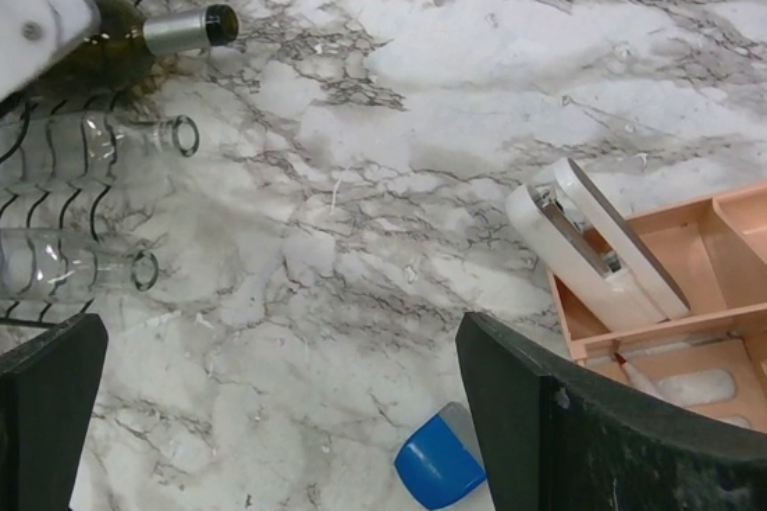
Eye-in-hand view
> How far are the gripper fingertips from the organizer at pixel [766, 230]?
about 26.8 centimeters
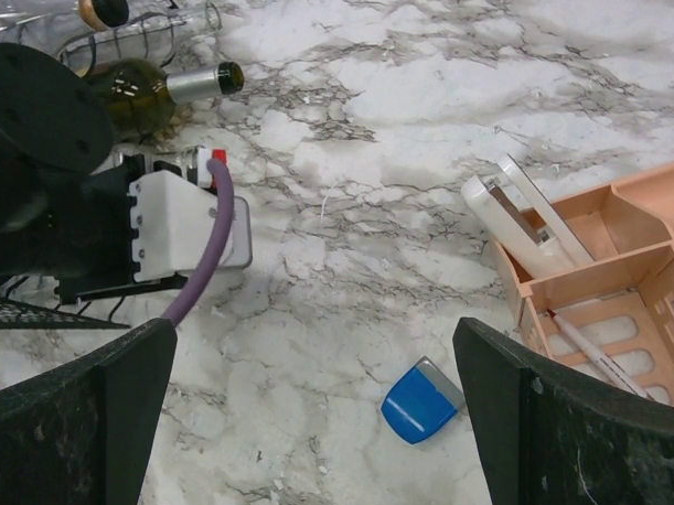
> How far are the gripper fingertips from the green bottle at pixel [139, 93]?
about 40.2 centimeters
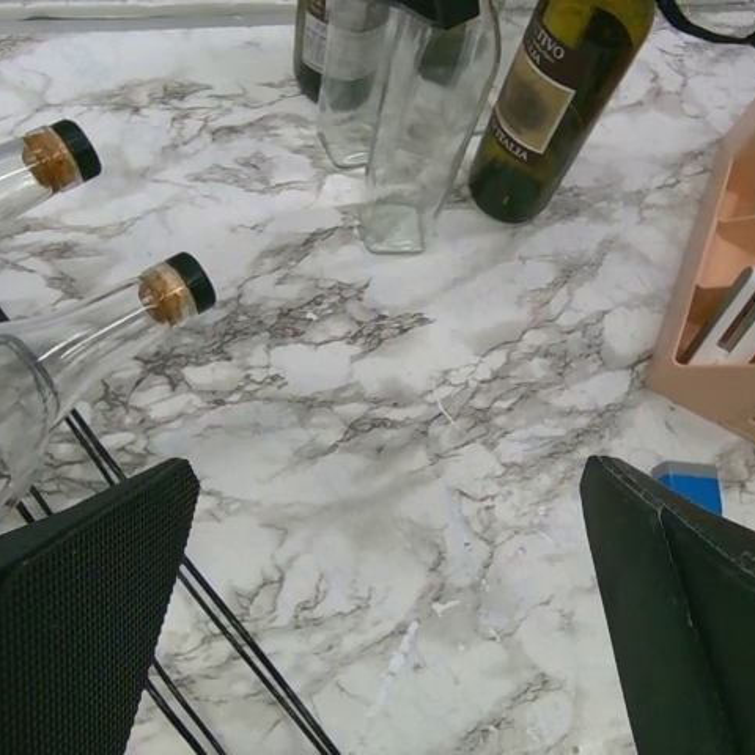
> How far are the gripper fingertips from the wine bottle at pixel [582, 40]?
about 38.0 centimeters
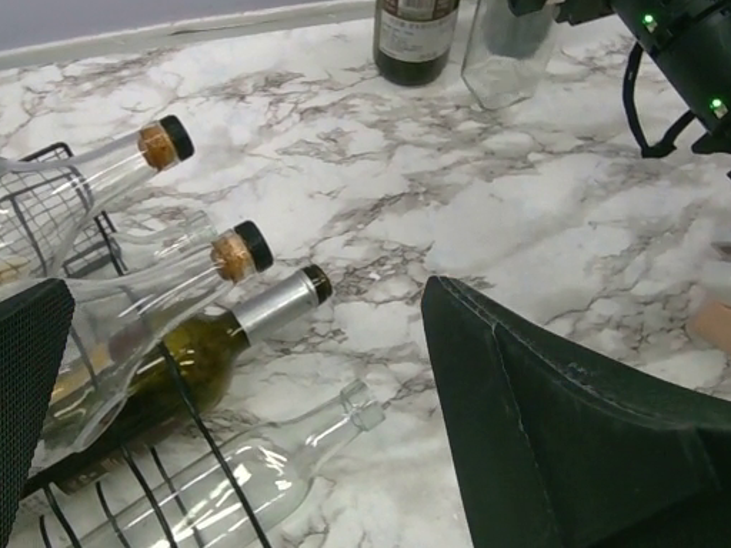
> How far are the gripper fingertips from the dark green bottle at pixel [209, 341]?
about 26.4 centimeters
